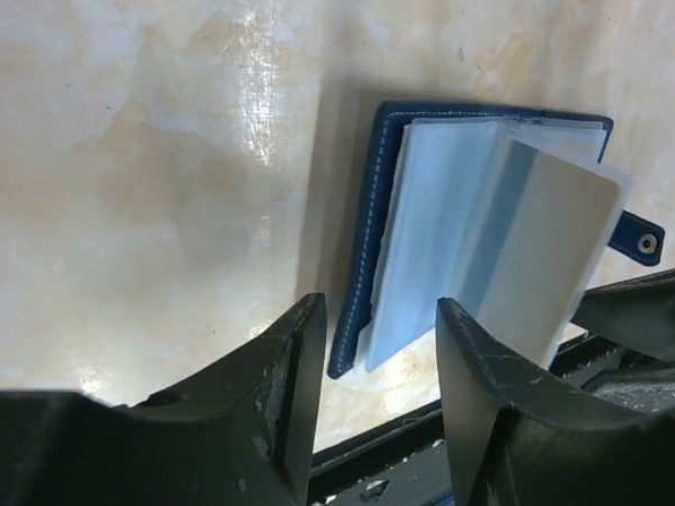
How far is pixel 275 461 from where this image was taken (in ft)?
0.272

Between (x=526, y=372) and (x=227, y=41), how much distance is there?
0.111m

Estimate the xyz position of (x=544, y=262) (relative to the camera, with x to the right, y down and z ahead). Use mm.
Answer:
(76, 3, 175)

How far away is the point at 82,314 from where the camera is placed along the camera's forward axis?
0.145 meters

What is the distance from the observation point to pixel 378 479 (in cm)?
26.9

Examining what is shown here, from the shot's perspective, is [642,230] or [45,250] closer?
[45,250]

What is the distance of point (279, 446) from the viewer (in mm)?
85

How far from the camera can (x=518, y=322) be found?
18.6 cm

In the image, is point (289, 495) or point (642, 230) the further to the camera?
point (642, 230)

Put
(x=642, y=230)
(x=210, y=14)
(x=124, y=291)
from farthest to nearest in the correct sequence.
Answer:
(x=642, y=230)
(x=124, y=291)
(x=210, y=14)

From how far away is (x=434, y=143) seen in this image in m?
0.164

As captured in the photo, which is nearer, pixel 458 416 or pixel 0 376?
pixel 458 416

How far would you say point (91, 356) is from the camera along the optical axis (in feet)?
0.500

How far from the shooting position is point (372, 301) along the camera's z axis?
7.28 inches

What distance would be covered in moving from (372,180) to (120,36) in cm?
8.0

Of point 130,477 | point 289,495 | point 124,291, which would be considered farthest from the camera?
point 124,291

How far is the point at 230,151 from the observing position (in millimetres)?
146

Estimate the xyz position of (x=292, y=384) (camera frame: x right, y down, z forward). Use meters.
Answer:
(-0.008, 0.025, 0.094)

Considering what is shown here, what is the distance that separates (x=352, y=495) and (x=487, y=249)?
0.515 feet

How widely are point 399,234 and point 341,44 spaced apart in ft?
0.214

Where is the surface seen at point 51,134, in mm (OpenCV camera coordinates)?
(-68, -29, 122)

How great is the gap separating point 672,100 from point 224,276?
26.3 centimetres

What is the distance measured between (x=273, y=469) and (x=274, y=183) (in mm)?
96
